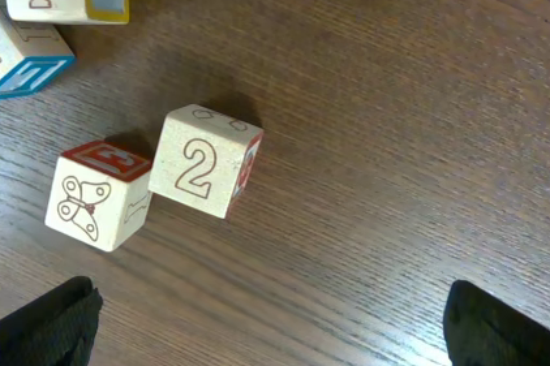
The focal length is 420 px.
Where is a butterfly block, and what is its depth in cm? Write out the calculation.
Location: (99, 196)
Endpoints: (80, 240), (118, 148)
Size in pixels = √((118 − 80)² + (240 − 148)²) = 100 px
Physical size ≈ 4.0 cm
Depth = focal length × physical size / size in pixels = 420 × 4.0 / 100 = 16.8 cm
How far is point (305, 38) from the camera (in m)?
0.161
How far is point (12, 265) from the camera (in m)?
0.208
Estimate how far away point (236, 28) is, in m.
0.165
